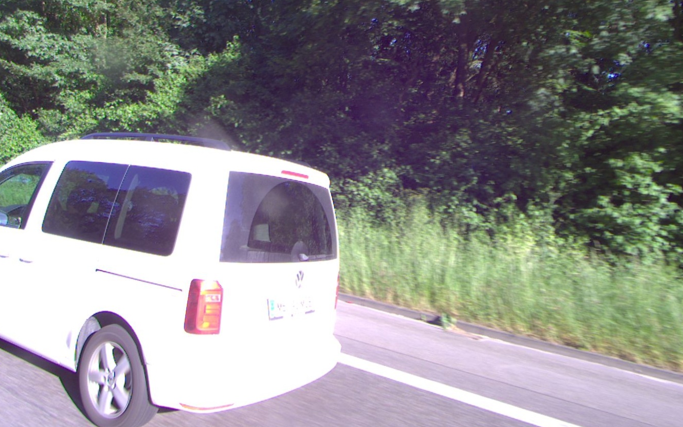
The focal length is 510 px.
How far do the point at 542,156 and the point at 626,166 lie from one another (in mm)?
1704

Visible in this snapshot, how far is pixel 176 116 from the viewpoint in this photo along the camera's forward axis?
632 inches

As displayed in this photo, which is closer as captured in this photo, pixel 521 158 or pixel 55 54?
pixel 521 158

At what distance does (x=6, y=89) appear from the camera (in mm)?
22611

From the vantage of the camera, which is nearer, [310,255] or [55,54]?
[310,255]

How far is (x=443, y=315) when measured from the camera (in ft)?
26.0

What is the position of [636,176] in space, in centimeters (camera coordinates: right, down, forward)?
(570, -69, 987)

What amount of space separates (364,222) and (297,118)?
12.3 metres

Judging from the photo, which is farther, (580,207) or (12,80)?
(12,80)

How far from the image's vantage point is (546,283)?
8.15 meters

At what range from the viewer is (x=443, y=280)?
334 inches

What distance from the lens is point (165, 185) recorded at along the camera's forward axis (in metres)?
3.11

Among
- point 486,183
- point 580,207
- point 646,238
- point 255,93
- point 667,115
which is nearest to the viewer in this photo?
point 667,115

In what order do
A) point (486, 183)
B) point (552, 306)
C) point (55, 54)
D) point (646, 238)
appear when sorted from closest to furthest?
point (552, 306), point (646, 238), point (486, 183), point (55, 54)

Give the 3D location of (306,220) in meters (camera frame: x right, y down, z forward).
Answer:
(-0.18, 0.03, 2.57)

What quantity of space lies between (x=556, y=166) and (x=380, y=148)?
13.7 ft

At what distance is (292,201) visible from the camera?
8.37 feet

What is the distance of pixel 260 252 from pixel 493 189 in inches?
370

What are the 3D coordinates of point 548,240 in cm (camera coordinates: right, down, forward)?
(389, 50, 959)

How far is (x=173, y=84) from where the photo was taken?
1631 centimetres

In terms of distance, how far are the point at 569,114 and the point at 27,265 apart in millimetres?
10699

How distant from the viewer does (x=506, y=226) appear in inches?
442

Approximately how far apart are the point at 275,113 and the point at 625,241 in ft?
30.7
